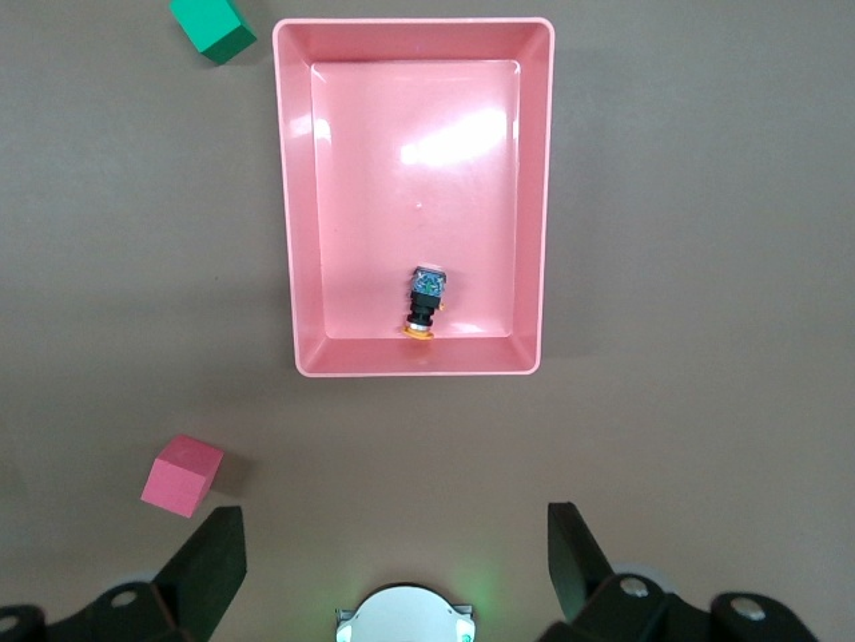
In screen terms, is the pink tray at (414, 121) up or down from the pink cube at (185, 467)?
up
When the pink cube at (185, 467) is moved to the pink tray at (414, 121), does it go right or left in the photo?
right
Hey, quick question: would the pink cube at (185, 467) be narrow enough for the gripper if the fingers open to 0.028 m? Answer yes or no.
no
